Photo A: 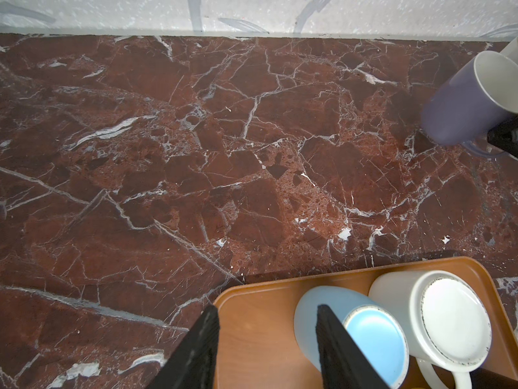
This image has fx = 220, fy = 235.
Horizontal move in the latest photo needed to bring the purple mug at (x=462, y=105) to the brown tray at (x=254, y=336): left.
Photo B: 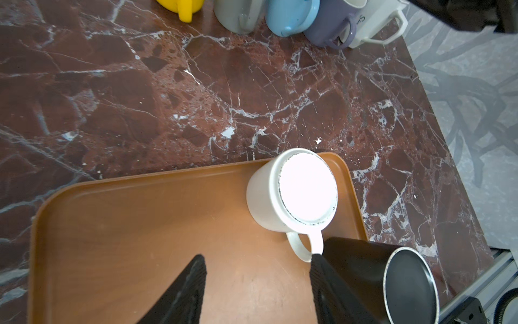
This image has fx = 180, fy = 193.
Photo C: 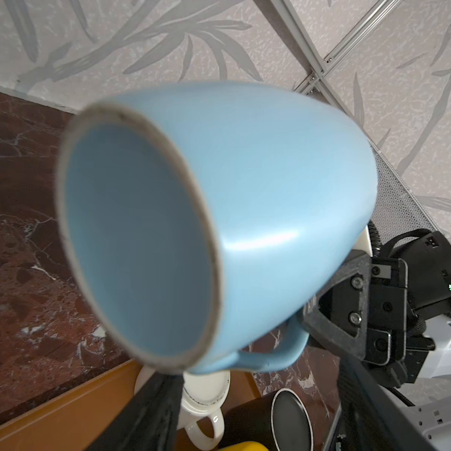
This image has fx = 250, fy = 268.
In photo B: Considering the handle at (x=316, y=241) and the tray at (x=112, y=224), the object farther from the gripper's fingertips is the tray.
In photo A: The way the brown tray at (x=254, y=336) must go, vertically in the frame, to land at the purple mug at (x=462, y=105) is up.
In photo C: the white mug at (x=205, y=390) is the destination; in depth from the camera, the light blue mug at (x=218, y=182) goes farther
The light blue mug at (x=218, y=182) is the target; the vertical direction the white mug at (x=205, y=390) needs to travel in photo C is up.
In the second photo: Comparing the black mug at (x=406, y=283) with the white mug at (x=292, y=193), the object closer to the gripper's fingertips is the white mug.
